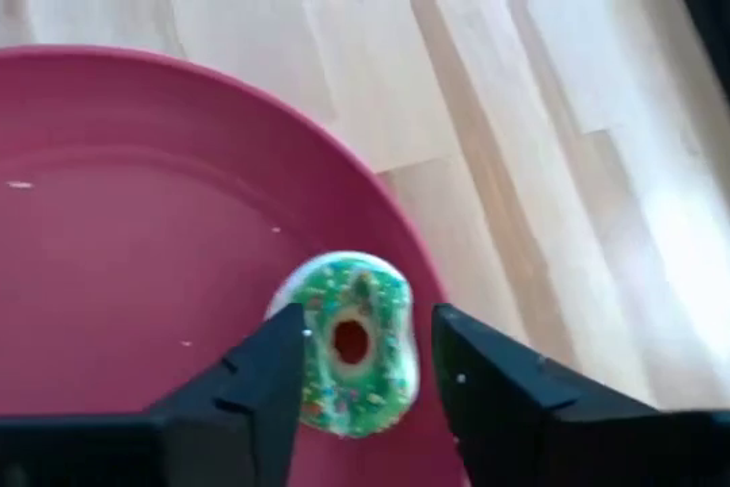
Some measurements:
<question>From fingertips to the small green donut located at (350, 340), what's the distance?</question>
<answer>0.010 m in a straight line.</answer>
